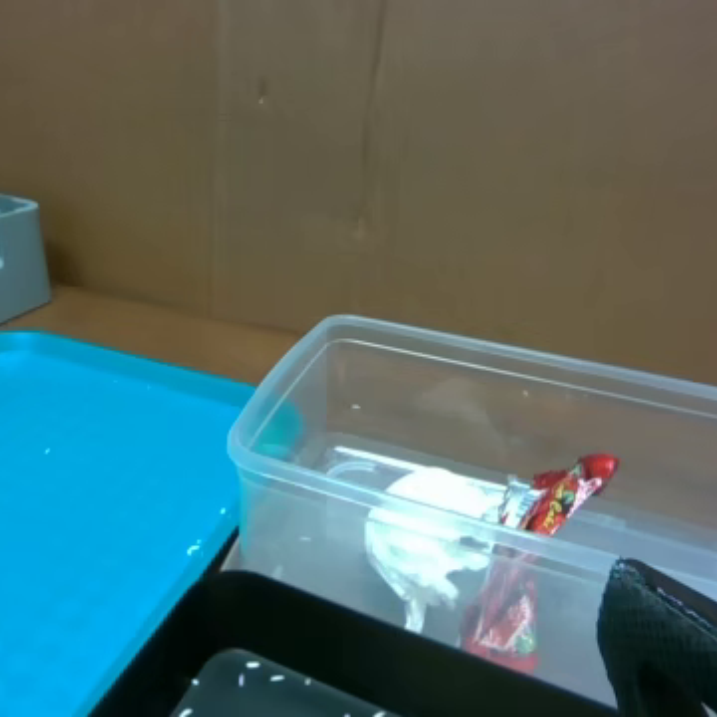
Prompt: quick check: the teal plastic tray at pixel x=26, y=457 left or right of the tool tip
Tell me briefly.
Response: Looks like left.

Prompt: tcp to the teal plastic tray along the approach axis, how far
Tell me briefly.
Response: Estimated 29.2cm.

